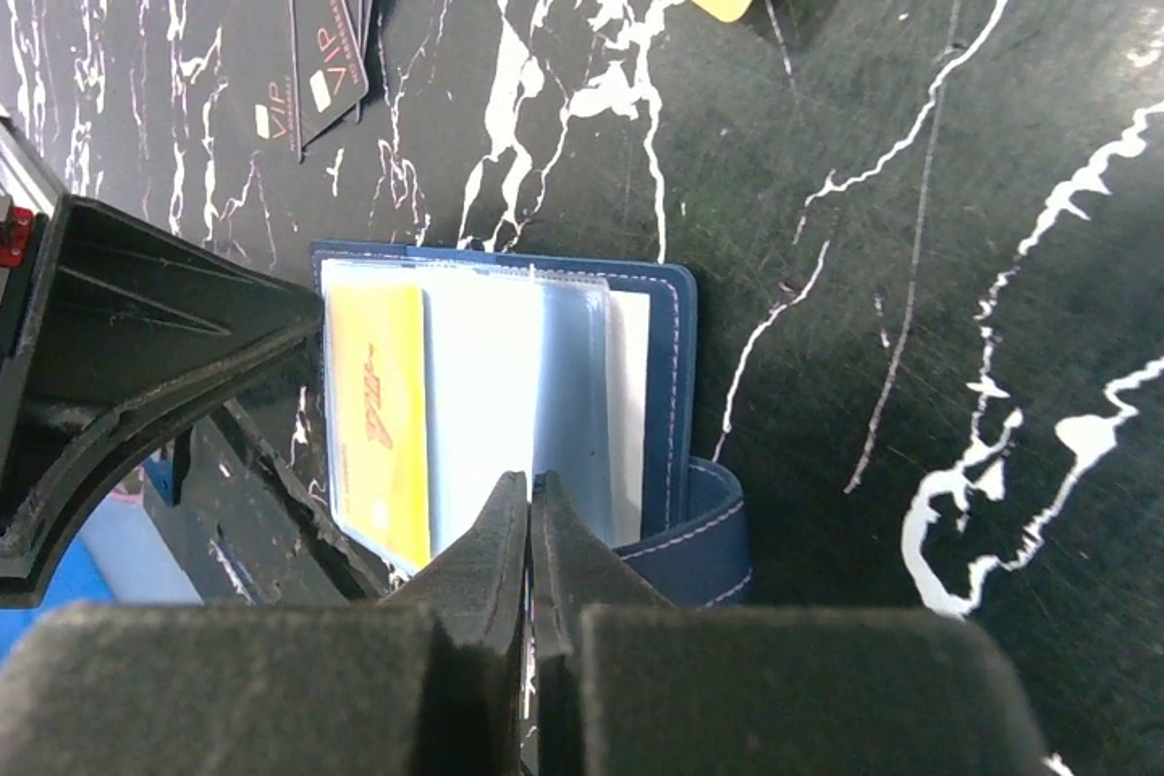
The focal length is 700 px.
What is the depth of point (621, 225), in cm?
16.0
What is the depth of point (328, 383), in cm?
24.2
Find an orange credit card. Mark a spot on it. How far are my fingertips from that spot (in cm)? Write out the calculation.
Where the fingertips would meet: at (530, 485), depth ≈ 14.9 cm
Orange credit card: at (374, 311), depth ≈ 21.1 cm
Ahead = object depth - fingertip depth = 21.1 - 14.9 = 6.2 cm
Right of the fingertips ≈ -4.8 cm
Down from the fingertips ≈ -4.4 cm
Distance = √(ahead² + right² + down²) = √(6.2² + (-4.8)² + (-4.4)²) = 9.0 cm
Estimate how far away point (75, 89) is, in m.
0.401
